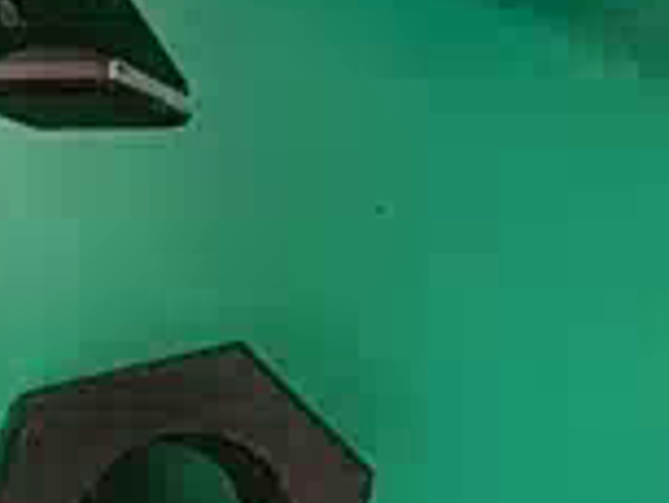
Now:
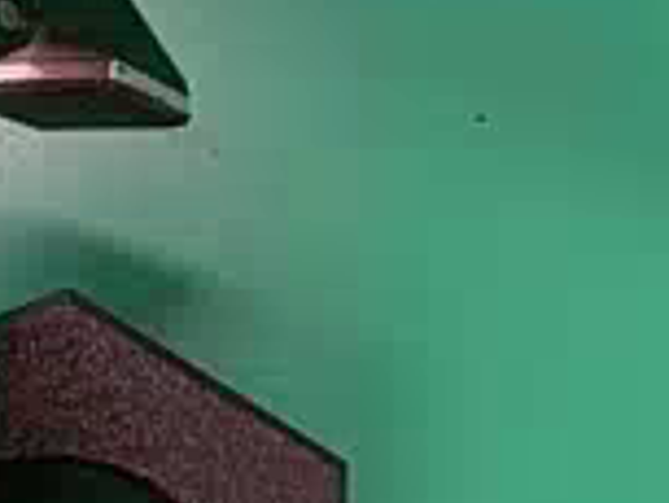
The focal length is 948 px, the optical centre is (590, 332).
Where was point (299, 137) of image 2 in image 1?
[250, 231]
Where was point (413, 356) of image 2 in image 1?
[337, 382]
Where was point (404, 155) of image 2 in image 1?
[325, 238]
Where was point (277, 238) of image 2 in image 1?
[238, 304]
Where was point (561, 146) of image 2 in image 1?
[441, 223]
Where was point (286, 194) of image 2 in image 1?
[243, 272]
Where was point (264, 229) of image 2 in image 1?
[228, 298]
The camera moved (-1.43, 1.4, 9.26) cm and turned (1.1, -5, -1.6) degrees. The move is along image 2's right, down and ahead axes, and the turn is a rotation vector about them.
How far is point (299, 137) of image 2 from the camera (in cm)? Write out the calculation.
In image 1: (250, 231)
Lens distortion: small
Without the rotation = (250, 231) rotated by (-1.1, 5, 1.6) degrees = (344, 244)
Parallax in y = 244 - 137 = 107 px
Pixels from centre = 244 - 332 = -88 px
Depth = (focal length * move down - pixels from centre * move ahead) / parallax = (948 * 1.4 - (-88) * 9.26) / 107 = (1327.2 - (-814.88)) / 107 = 2142.08 / 107 = 20.0 cm
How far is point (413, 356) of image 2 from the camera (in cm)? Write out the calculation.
In image 1: (337, 382)
Lens distortion: small
Without the rotation = (337, 382) rotated by (-1.1, 5, 1.6) degrees = (422, 393)
Parallax in y = 393 - 356 = 37 px
Pixels from centre = 393 - 332 = 61 px
Depth = (focal length * move down - pixels from centre * move ahead) / parallax = (948 * 1.4 - 61 * 9.26) / 37 = (1327.2 - 564.86) / 37 = 762.34 / 37 = 20.6 cm
